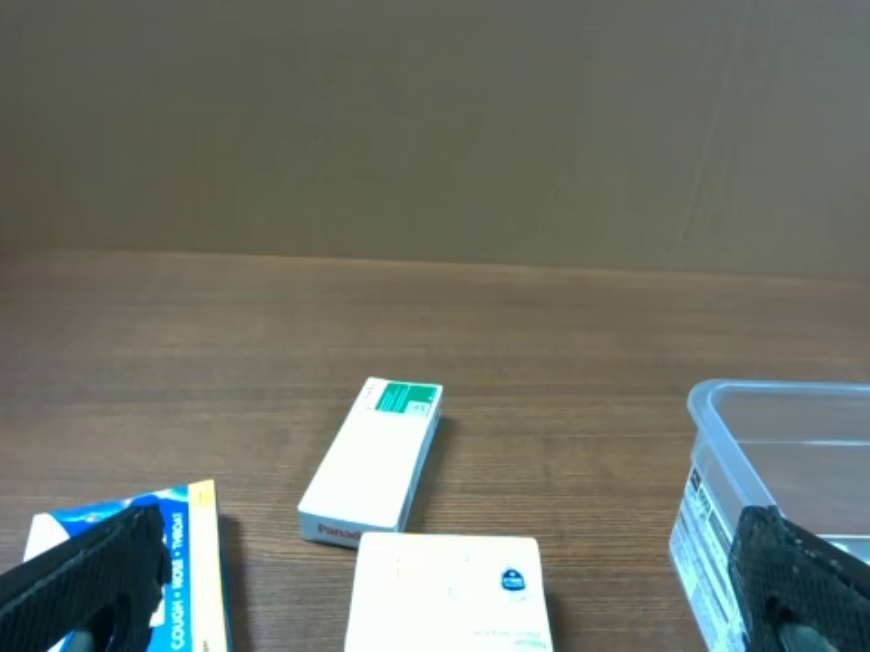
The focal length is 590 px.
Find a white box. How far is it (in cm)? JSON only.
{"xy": [361, 491], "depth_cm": 30.0}
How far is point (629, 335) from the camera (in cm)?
51.1
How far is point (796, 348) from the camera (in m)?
0.510
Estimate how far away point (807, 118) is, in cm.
55.6
